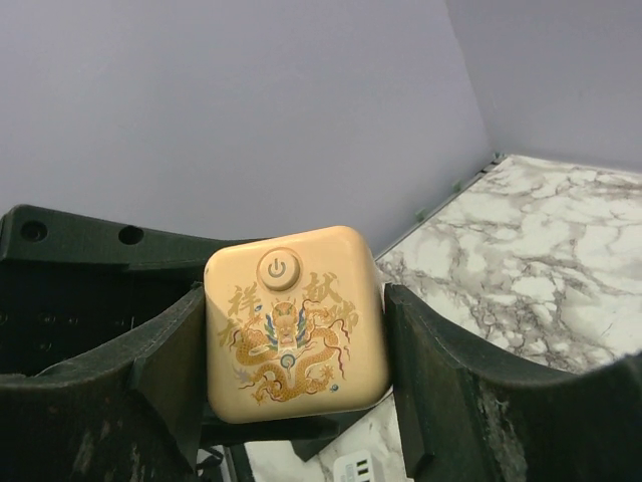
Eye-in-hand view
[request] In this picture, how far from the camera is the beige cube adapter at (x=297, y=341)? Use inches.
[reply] Approx. 4.6 in.
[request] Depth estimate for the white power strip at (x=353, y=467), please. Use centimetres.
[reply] Approx. 43.6 cm.
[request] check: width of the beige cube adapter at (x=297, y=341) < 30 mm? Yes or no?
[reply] No.
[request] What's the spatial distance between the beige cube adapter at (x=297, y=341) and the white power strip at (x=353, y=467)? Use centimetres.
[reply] Approx. 39.0 cm.
